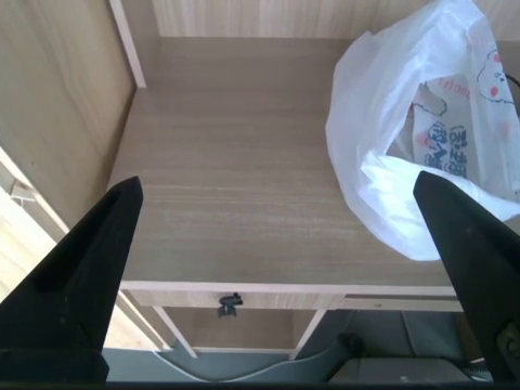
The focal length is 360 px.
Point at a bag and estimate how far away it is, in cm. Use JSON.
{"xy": [423, 117], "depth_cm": 52.2}
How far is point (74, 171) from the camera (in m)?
0.431
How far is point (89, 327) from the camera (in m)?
0.090
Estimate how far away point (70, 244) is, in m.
0.091
